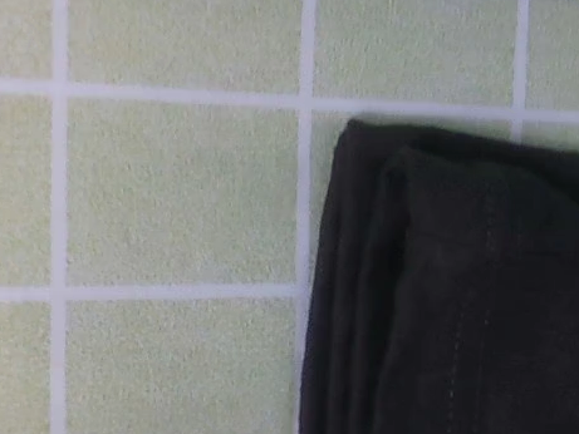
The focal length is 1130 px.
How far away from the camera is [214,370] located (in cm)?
23.0

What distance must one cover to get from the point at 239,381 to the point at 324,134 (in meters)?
0.053

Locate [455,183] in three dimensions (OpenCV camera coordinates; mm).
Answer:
(34, -7, 230)

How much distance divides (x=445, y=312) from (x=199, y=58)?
0.071m

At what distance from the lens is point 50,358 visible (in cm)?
22.3

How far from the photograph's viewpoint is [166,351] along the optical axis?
22.8 cm

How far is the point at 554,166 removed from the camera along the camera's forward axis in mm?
244

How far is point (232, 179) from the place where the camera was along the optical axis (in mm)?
231

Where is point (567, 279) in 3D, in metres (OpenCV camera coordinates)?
(0.060, 0.013, 0.242)

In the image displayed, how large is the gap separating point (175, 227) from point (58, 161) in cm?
2.5

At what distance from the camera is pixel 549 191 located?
0.786ft

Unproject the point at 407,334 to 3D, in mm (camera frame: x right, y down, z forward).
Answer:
(24, 24, 232)

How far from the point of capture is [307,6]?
23.2 centimetres

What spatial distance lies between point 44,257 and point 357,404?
6.7 centimetres

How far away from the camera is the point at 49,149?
22.3 cm

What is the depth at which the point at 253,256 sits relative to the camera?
23.2cm

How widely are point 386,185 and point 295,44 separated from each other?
3.4 centimetres
